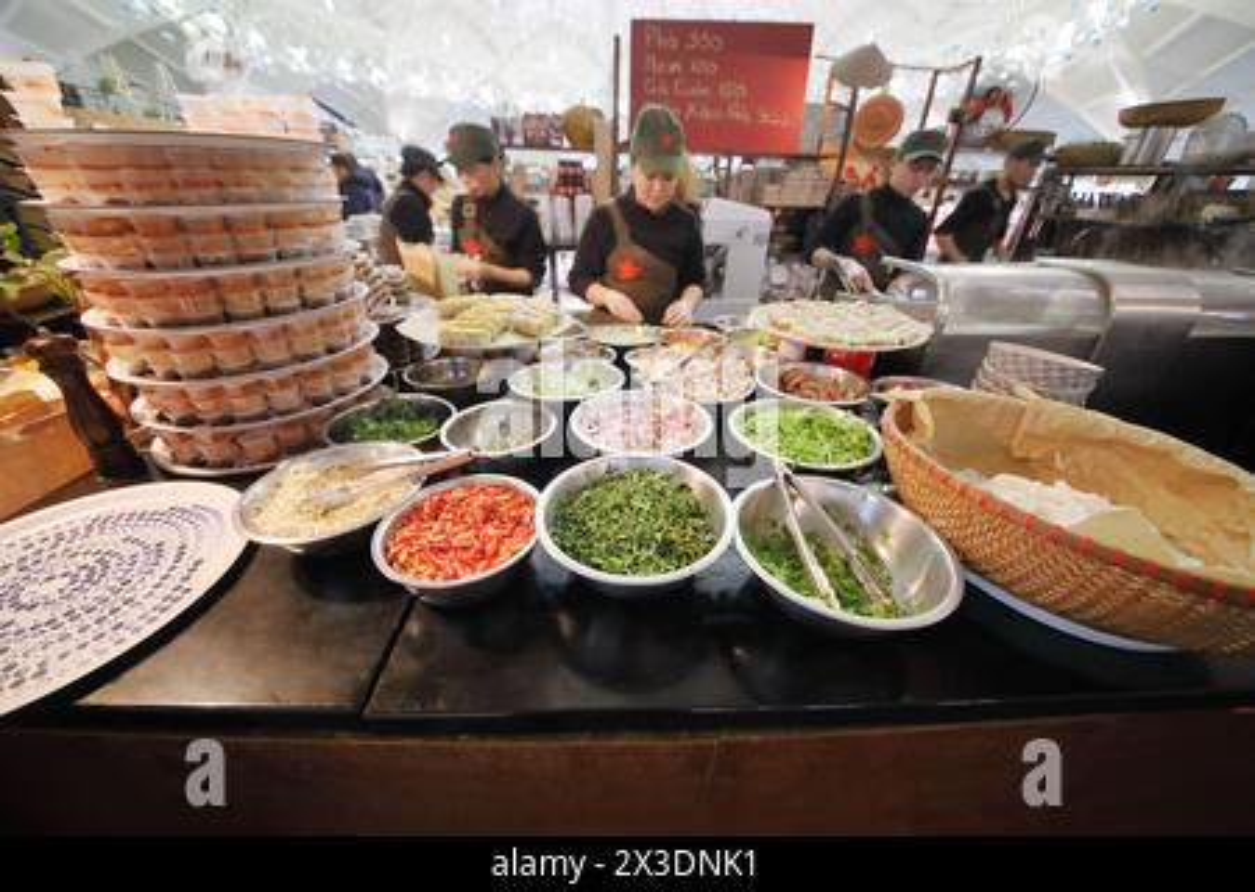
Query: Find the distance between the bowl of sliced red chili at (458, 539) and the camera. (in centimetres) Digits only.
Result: 71.8
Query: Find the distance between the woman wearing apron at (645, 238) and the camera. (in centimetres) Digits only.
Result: 174.6
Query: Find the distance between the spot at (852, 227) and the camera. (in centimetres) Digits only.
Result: 225.1
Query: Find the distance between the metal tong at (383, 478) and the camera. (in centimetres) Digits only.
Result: 81.2
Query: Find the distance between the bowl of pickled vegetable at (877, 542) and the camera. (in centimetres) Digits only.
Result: 75.6
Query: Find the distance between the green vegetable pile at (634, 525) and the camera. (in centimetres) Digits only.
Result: 72.6
